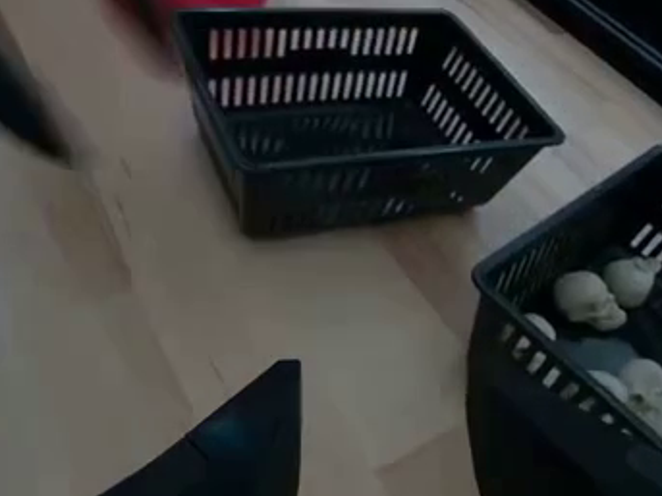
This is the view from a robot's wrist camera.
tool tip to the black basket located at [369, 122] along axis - 25.4 centimetres
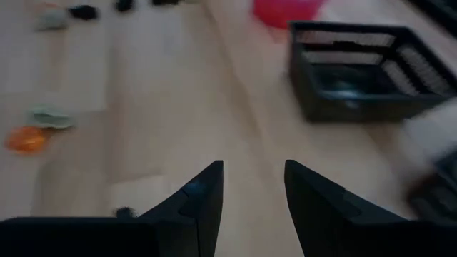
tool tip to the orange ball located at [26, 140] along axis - 7.4 centimetres
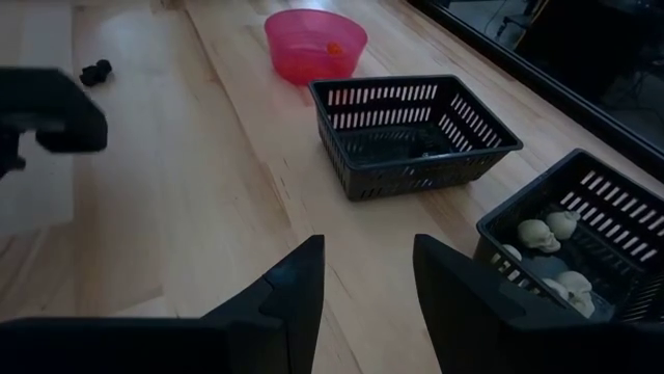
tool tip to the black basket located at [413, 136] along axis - 24.4 centimetres
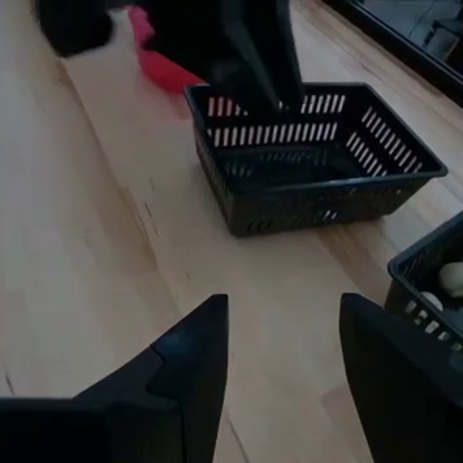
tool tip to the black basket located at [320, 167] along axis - 24.1 centimetres
